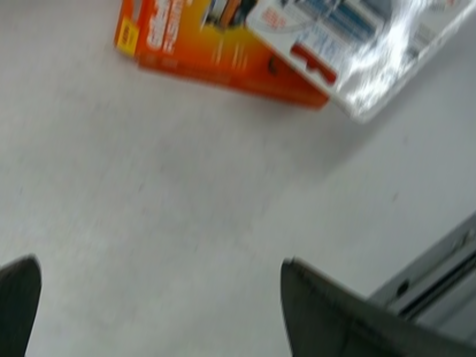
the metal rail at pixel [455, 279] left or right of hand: right
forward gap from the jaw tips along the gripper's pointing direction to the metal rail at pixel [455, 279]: 5.4 inches
